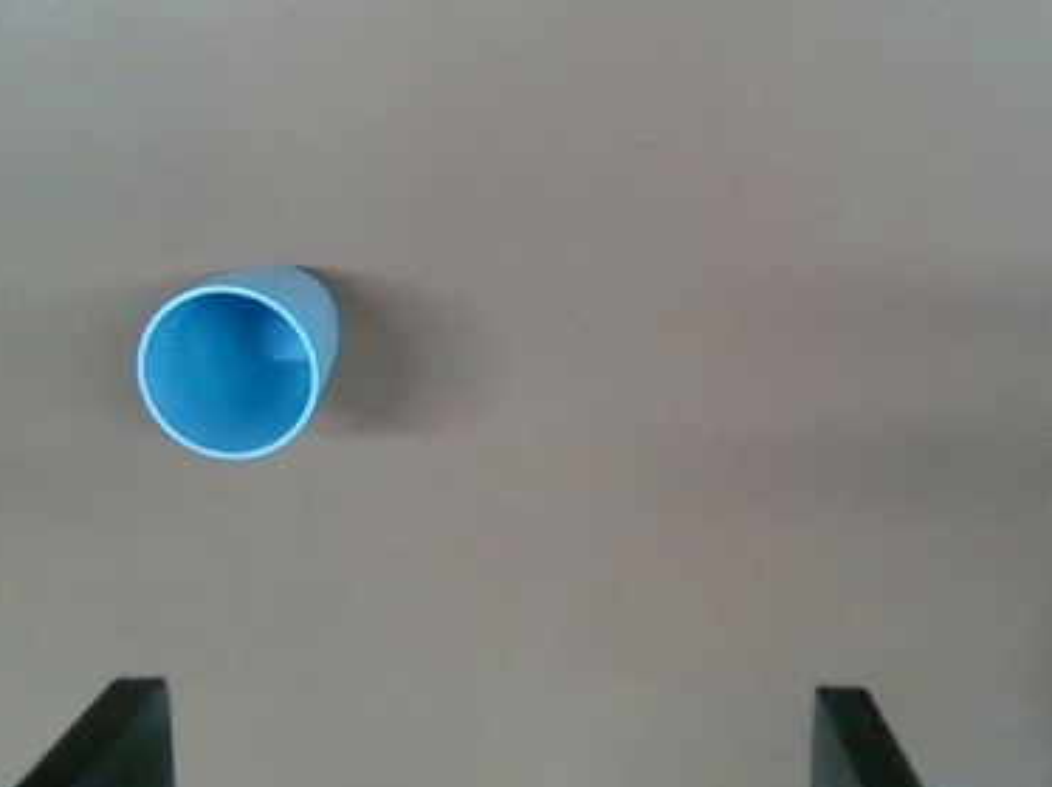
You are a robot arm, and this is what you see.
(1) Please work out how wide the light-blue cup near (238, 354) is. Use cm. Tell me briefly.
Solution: That'd be about 8.3 cm.
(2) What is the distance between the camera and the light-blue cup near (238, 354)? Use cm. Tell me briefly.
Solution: Roughly 55.3 cm from the viewpoint.
